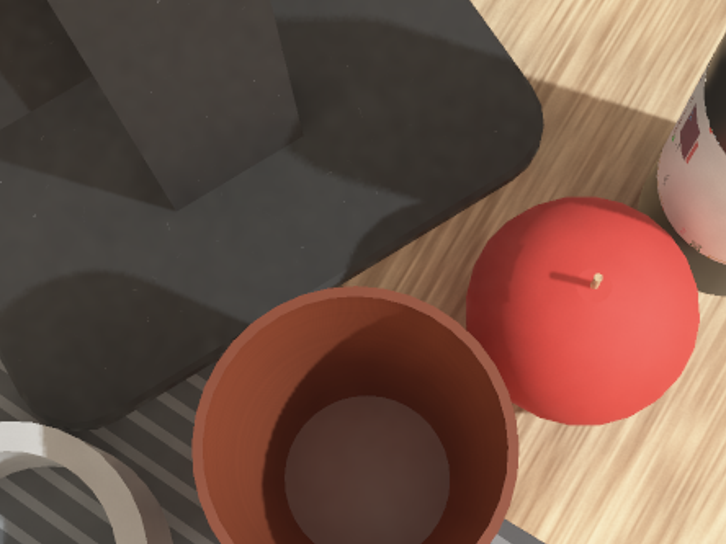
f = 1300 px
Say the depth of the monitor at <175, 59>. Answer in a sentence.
Its depth is about 37.3 cm.
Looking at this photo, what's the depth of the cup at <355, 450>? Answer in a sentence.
The depth is 46.0 cm.
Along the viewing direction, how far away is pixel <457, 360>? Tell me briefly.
Looks like 38.6 cm.
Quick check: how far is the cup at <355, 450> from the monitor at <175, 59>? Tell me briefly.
~16.0 cm
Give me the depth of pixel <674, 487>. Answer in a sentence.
The camera is 45.7 cm from pixel <674, 487>.
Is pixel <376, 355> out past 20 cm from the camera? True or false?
True.
